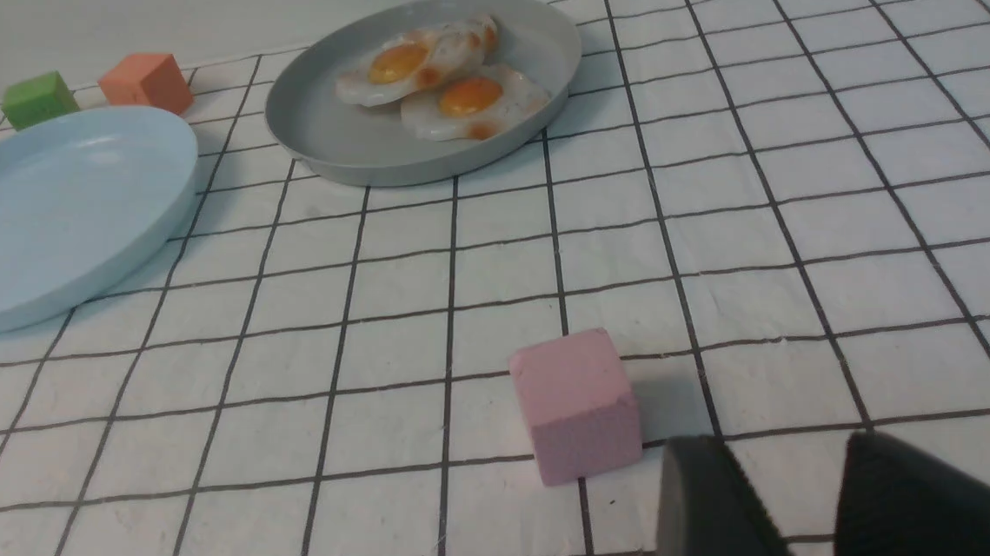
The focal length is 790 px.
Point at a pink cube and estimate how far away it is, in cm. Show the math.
Location: (577, 404)
Endpoints: (559, 339), (597, 472)
Span in the image = √((597 − 559)² + (472 − 339)²) = 138 px
Physical span ≈ 4.7 cm
Distance from the camera = focal length × physical span ÷ span in the image = 790 × 4.7 ÷ 138 = 26.9 cm
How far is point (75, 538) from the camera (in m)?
0.293
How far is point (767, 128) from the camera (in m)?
0.386
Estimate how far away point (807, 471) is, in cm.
25.5
